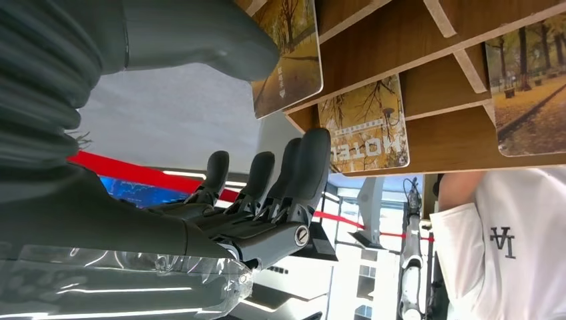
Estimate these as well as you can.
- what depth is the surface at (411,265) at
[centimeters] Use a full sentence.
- The distance from the camera to the surface at (411,265) is 176.8 centimeters.
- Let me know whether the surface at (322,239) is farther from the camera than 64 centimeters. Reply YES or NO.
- YES
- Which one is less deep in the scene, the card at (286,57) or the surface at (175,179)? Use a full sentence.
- Of the card at (286,57) and the surface at (175,179), the shallower in depth is the card at (286,57).
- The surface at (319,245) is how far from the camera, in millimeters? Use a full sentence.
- The surface at (319,245) appears at a camera distance of 1227 millimeters.
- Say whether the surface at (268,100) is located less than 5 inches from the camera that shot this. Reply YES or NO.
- NO
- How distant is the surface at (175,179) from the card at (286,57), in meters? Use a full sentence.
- The distance of the card at (286,57) from the surface at (175,179) is about 0.958 meters.
